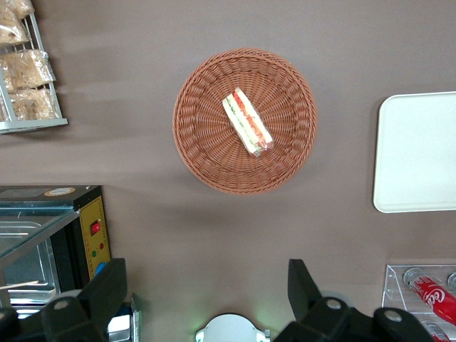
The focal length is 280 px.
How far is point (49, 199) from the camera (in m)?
0.560
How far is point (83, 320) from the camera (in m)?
0.094
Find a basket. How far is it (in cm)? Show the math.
Position in the image: (211, 149)
Edge pixels: (244, 48), (244, 194)
Apparent size = 194 − 48 = 146 px
True size ≈ 29.0 cm
Distance from the camera = focal length × true size / apparent size = 280 × 29.0 / 146 = 55.6 cm
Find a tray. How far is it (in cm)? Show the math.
Position in the image: (415, 167)
Edge pixels: (414, 94), (414, 211)
Apparent size = 211 − 94 = 117 px
True size ≈ 26.5 cm
Distance from the camera = focal length × true size / apparent size = 280 × 26.5 / 117 = 63.4 cm
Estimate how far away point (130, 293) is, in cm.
73.5
